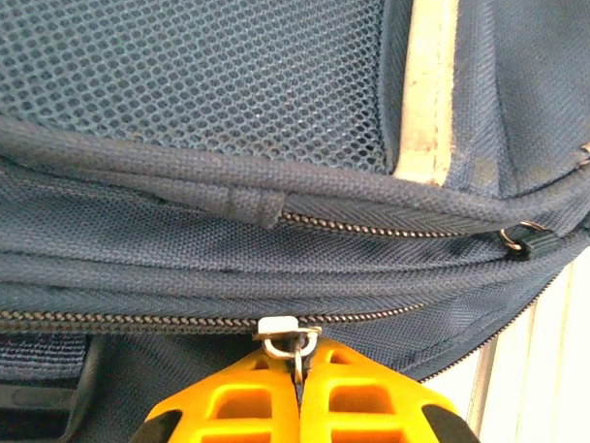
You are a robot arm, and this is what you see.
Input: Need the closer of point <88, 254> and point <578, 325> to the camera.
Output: point <88, 254>
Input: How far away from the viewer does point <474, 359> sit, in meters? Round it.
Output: 0.20
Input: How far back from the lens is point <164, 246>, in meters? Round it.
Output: 0.07
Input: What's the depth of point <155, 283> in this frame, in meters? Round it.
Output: 0.07
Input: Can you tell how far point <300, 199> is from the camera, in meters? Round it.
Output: 0.07
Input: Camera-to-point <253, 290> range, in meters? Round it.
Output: 0.08
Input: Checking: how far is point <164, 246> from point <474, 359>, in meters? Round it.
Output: 0.19
